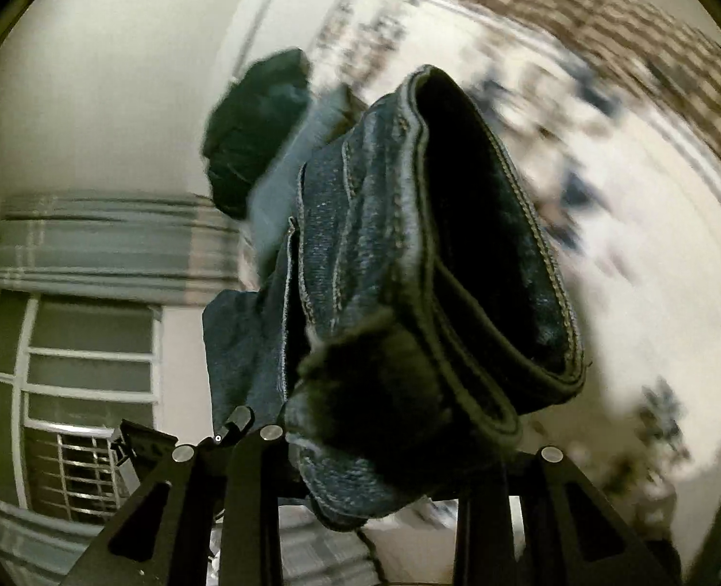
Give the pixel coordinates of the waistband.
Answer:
(504,272)

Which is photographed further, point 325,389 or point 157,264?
point 157,264

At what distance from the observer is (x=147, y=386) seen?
5.112 feet

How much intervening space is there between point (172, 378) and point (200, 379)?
206 millimetres

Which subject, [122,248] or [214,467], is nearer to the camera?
[214,467]

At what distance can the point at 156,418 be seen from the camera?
1.494 metres

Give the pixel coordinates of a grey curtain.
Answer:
(103,242)

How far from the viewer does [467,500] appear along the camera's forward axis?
0.055 meters

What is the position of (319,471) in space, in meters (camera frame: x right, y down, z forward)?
(-0.010, 0.044, 0.064)

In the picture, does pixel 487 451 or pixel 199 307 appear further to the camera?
pixel 199 307

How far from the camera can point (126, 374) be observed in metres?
1.500

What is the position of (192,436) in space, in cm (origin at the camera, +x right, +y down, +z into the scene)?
(-110.9, 93.6, 158.2)

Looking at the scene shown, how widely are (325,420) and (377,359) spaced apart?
18 mm

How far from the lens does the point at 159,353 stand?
1.703m

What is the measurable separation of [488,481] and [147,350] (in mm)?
2224

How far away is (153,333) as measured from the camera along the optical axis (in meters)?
1.735

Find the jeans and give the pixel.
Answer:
(368,261)

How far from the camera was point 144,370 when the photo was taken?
1591 millimetres

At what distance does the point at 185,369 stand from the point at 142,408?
44.0cm

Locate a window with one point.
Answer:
(88, 383)

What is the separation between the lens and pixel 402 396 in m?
0.061
